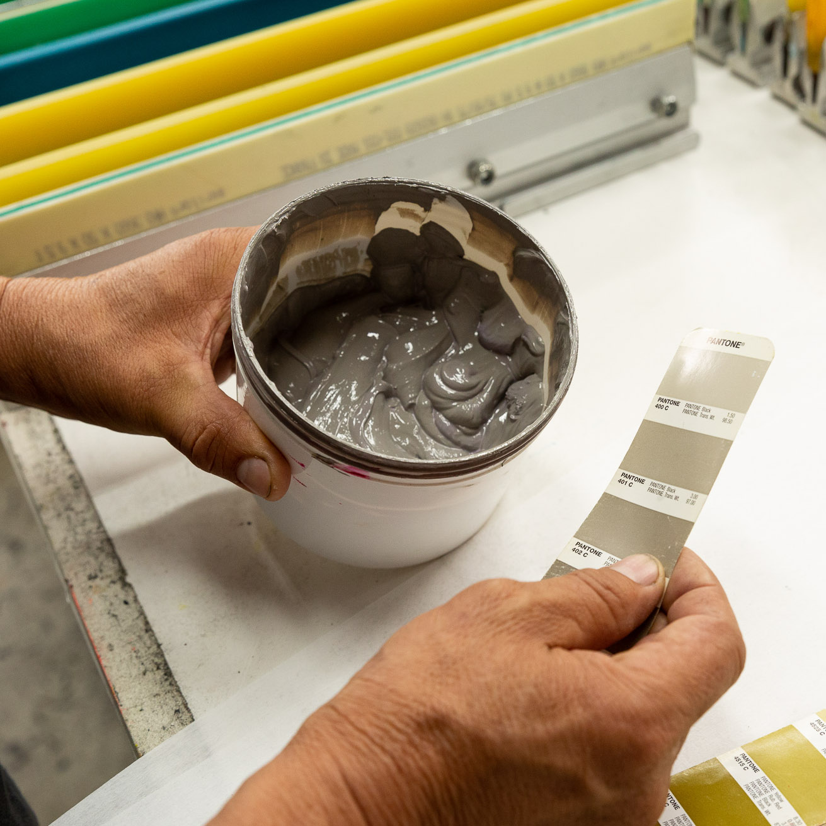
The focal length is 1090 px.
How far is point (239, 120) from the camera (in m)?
0.605
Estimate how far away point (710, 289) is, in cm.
66.9
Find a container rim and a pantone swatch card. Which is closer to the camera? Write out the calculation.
Container rim: at (357, 453), depth ≈ 43.6 cm
Pantone swatch card: at (673, 453), depth ≈ 48.7 cm
Compare the depths: 43.6 < 48.7
Answer: container rim
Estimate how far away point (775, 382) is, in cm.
62.0
